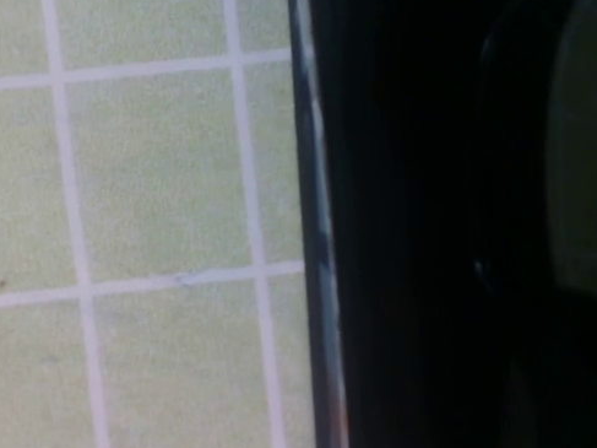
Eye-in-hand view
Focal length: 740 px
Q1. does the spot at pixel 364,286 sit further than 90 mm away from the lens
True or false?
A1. True

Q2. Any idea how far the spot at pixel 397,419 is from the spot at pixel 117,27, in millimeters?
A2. Approx. 107 mm

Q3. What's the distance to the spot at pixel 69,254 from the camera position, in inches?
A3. Approx. 7 in

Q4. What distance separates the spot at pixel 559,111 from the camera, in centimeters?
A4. Approx. 15 cm

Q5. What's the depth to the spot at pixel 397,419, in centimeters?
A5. Approx. 16 cm

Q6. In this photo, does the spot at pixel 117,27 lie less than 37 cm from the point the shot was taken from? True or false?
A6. True

